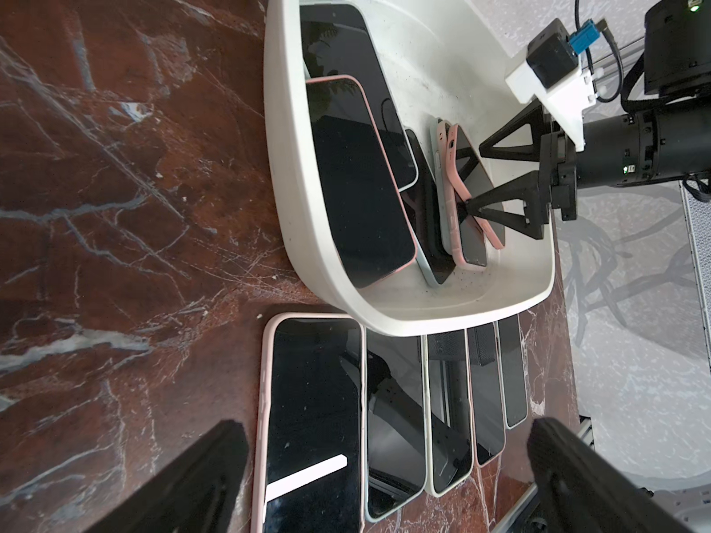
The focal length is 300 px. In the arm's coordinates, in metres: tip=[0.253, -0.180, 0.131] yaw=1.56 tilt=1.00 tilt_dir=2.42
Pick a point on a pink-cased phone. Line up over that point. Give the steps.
Pink-cased phone: at (259, 487)
Spot straight below the gripper: (242, 391)
Error right in the image ≈ 0.012 m
Error up in the image ≈ -0.049 m
Image right, in the arm's axes = (cos(yaw), sin(yaw)) = (cos(1.56), sin(1.56)) = (0.011, 1.000)
Image up, in the arm's axes = (-sin(yaw), cos(yaw)) = (-1.000, 0.011)
Move = error right * image right + error up * image up = 0.012 * (0.011, 1.000) + (-0.049) * (-1.000, 0.011) = (0.049, 0.011) m
New position = tip + move = (0.253, -0.180) + (0.049, 0.011) = (0.302, -0.169) m
Length of the move = sqrt(0.049^2 + 0.011^2) = 0.050 m
Lined up before moving (within 0.02 m)? 0.050 >= 0.02, so no
